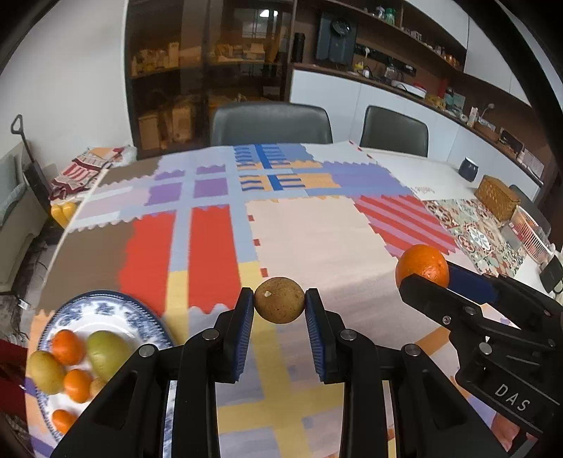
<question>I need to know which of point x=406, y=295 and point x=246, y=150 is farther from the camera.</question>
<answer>Point x=246, y=150.</answer>
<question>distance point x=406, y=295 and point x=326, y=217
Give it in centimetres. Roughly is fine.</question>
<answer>About 23 cm.</answer>
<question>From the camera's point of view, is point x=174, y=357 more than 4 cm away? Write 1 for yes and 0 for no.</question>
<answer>1</answer>
